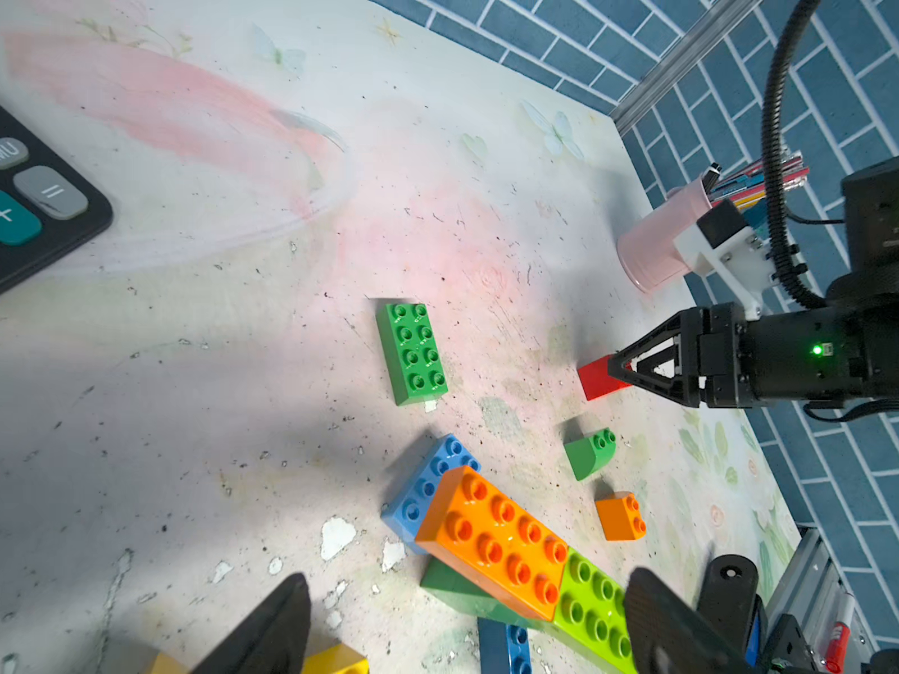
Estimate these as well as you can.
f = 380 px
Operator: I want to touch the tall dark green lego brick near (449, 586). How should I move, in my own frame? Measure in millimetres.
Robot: left by 10 mm, then down by 105 mm, then forward by 69 mm
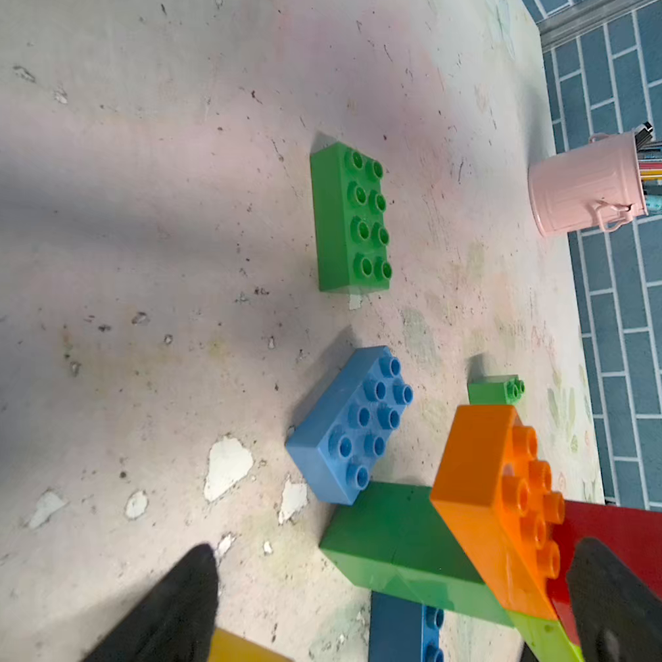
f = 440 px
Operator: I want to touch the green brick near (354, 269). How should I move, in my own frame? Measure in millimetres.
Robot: left by 19 mm, then up by 7 mm, then forward by 124 mm
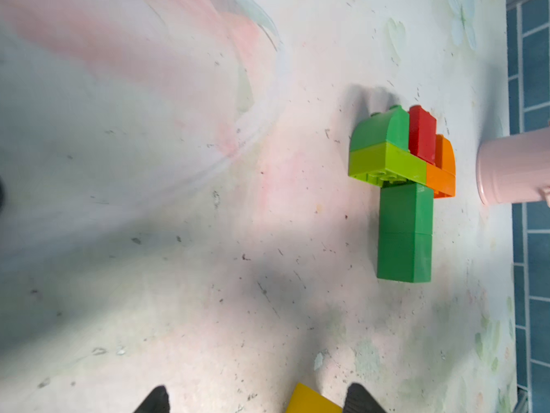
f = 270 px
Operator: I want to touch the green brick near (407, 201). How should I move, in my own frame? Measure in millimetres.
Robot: right by 126 mm, then up by 5 mm, then forward by 155 mm
